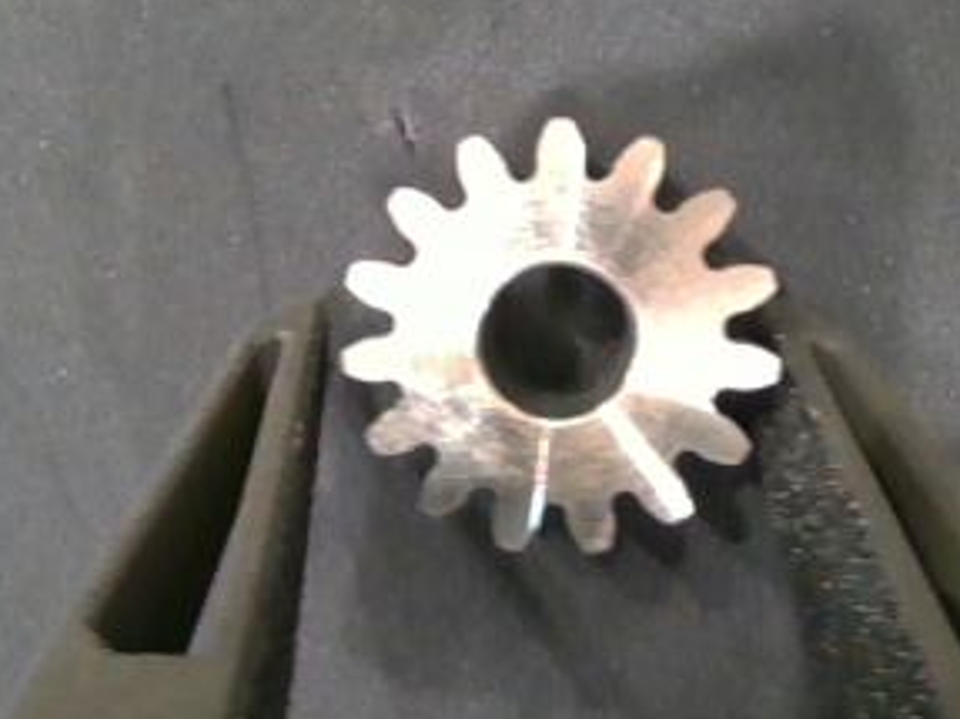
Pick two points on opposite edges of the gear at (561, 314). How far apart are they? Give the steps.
Physical span ≈ 4.0 cm
Endpoints: (561, 122), (561, 513)
Span in the image = 513 − 122 = 391 px
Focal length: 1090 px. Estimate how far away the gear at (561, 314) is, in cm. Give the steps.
Distance from the camera = focal length × physical span / span in the image = 1090 × 4.0 / 391 = 11.2 cm
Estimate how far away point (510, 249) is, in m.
0.112
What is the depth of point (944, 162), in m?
0.121
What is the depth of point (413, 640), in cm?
13.6
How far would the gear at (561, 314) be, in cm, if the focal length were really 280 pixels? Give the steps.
Distance from the camera = focal length × physical span / span in the image = 280 × 4.0 / 391 = 2.9 cm
